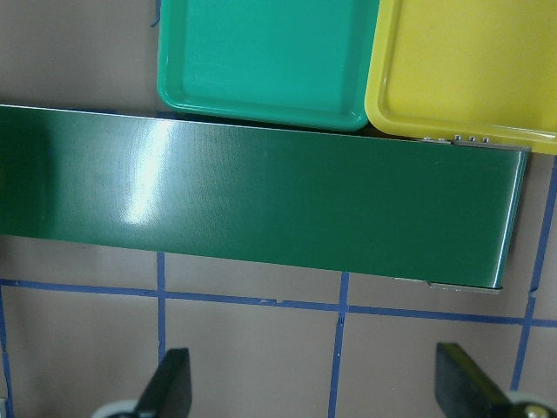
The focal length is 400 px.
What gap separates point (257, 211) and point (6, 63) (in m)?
0.374

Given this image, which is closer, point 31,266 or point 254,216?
point 254,216

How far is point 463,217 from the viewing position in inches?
16.84

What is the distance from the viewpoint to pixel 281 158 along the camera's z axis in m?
0.431

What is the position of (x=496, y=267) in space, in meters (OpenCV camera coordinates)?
(0.233, 0.063, 0.435)

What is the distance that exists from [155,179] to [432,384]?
451mm

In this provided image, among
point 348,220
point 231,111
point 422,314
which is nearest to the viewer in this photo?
point 348,220

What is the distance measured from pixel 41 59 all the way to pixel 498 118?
1.831 ft

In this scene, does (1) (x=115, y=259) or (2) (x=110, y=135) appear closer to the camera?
(2) (x=110, y=135)

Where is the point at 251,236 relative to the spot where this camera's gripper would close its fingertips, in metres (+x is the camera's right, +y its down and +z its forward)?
(-0.044, -0.027, 0.289)

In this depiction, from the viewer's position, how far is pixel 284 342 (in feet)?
1.817

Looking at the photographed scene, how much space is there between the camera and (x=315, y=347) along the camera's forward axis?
552mm

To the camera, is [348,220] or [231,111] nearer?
[348,220]

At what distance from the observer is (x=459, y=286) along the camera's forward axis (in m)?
0.441

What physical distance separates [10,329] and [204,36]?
496mm

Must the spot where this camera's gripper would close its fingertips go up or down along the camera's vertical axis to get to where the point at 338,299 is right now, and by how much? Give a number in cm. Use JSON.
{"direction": "down", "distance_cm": 6.1}

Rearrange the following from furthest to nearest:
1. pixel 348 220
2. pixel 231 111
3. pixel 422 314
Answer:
pixel 422 314 → pixel 231 111 → pixel 348 220

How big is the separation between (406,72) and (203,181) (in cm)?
26.5

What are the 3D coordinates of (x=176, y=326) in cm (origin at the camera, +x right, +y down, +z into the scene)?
(-14.4, 16.2, 56.2)

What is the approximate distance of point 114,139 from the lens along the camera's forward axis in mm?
440

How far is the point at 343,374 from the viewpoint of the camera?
0.558 meters

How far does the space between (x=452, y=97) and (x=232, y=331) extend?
0.408 meters

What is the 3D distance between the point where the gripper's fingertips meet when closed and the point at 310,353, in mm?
420

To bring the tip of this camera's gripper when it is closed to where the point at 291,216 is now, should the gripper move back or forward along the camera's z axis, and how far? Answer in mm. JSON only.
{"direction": "forward", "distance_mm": 282}

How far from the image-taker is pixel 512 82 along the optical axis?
18.18 inches

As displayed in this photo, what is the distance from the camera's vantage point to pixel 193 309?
554 millimetres

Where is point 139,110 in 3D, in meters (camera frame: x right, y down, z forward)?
(-0.175, -0.123, 0.504)
